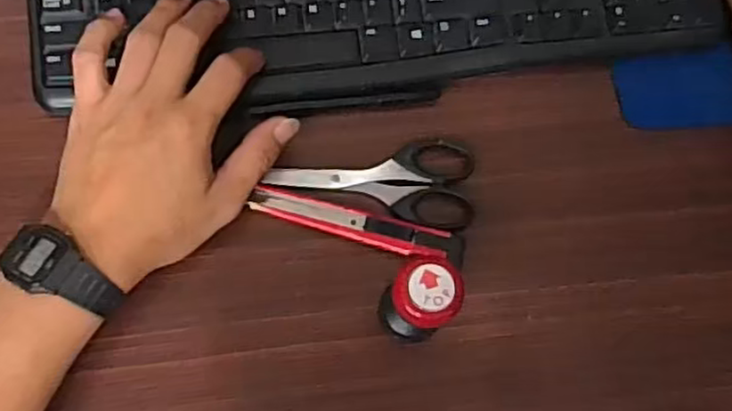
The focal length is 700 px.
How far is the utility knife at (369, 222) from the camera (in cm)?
41.2
